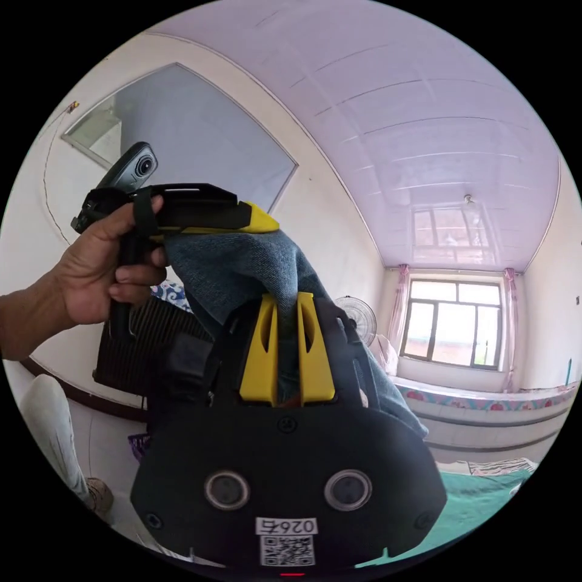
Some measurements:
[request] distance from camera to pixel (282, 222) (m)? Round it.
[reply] approximately 1.76 metres
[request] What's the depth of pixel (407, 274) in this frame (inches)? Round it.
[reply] approximately 151 inches
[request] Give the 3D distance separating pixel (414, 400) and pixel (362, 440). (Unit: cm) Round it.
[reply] approximately 204 centimetres
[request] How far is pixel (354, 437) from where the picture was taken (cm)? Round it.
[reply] approximately 4 centimetres
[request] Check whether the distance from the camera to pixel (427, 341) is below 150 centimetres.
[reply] no
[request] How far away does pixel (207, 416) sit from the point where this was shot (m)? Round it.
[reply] approximately 0.05 metres
